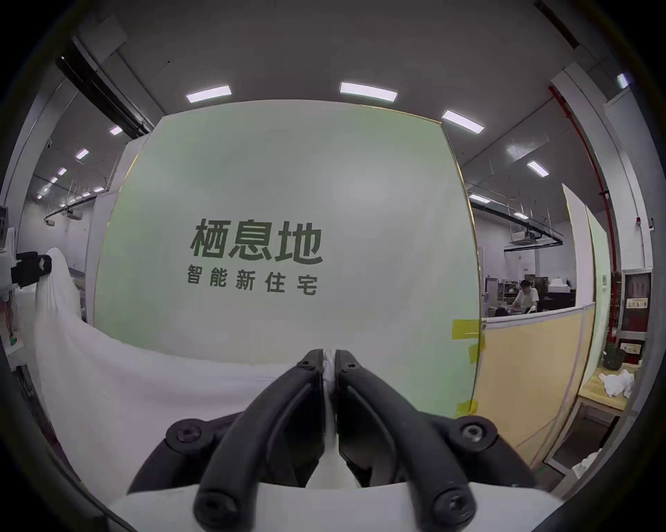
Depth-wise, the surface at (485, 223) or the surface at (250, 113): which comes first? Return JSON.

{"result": "surface at (250, 113)"}

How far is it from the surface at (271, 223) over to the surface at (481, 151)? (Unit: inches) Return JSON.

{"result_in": 231.9}

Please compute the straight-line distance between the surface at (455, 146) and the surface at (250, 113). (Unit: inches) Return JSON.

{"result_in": 209.1}

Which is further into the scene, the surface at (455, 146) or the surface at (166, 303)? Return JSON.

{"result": "surface at (455, 146)"}

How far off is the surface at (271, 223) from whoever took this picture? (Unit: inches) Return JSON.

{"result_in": 16.1}

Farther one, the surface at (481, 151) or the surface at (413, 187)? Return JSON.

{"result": "surface at (481, 151)"}

